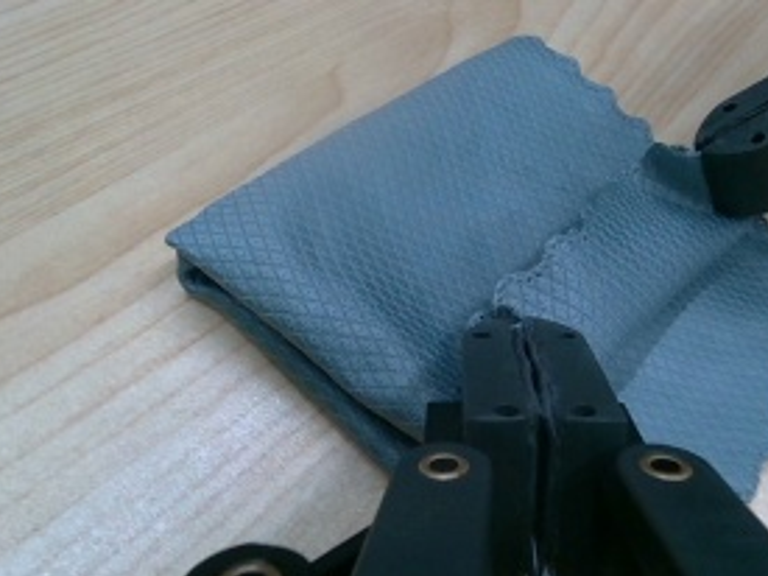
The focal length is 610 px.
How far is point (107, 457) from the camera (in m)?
0.110
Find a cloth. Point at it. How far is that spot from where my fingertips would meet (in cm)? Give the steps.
Where the fingertips would meet: pixel (513, 370), depth ~ 11.2 cm
Cloth: pixel (492, 199), depth ~ 13.5 cm
Forward = object depth - fingertip depth = 13.5 - 11.2 = 2.3 cm
Right of the fingertips ~ -0.2 cm
Down from the fingertips ~ -3.7 cm
Total distance = sqrt(forward**2 + right**2 + down**2) = sqrt(2.3**2 + (-0.2)**2 + (-3.7)**2) = 4.4 cm
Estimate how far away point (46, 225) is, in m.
0.134
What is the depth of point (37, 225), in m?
0.133
